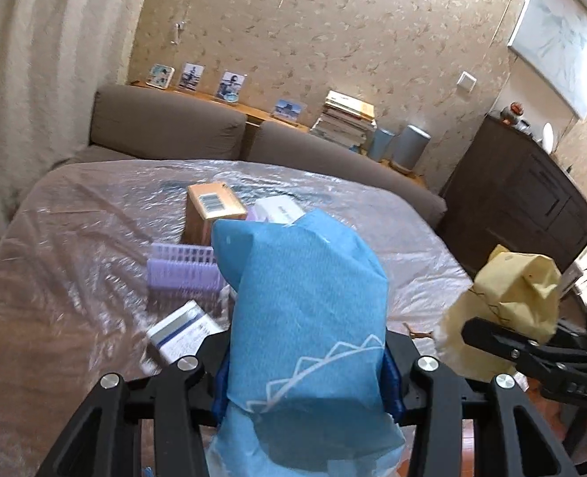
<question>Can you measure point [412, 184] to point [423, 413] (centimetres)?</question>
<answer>122.8 centimetres</answer>
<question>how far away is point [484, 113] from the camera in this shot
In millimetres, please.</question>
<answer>1061 millimetres</answer>
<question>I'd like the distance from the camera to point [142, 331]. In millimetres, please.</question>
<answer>193 millimetres</answer>
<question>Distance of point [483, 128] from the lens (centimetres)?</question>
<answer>106.0 centimetres</answer>
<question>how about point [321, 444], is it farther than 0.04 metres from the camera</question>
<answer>yes</answer>
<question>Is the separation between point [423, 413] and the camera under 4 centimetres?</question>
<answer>no</answer>
